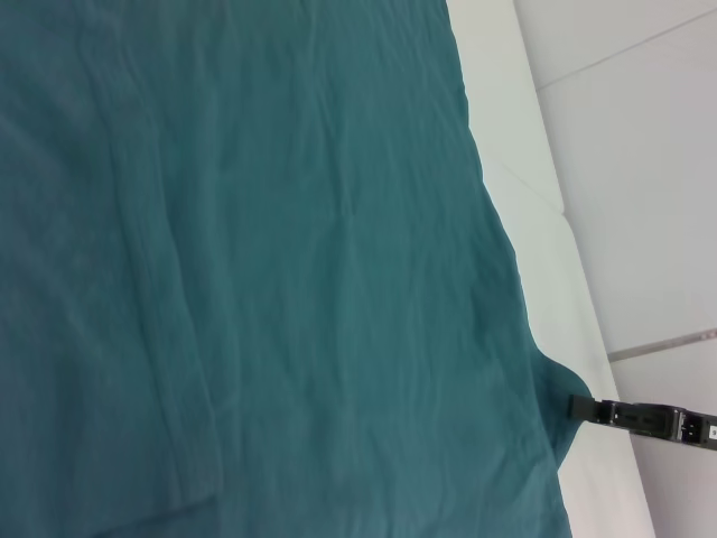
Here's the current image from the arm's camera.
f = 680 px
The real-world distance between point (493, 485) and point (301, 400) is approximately 19 centimeters.
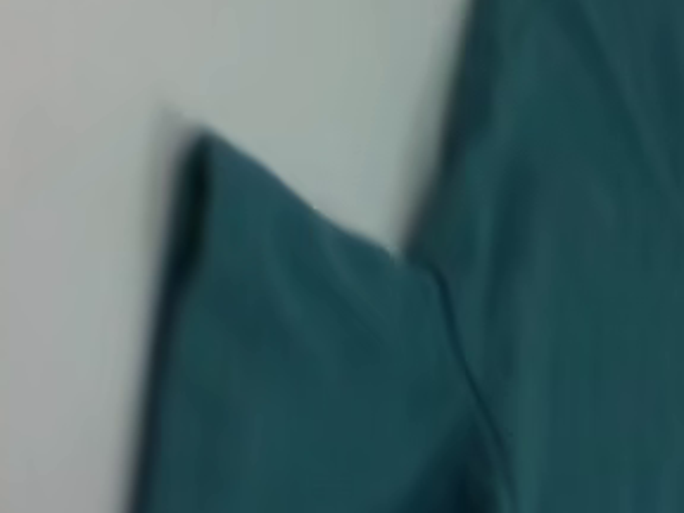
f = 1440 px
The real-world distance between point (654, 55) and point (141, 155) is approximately 33 centimeters.
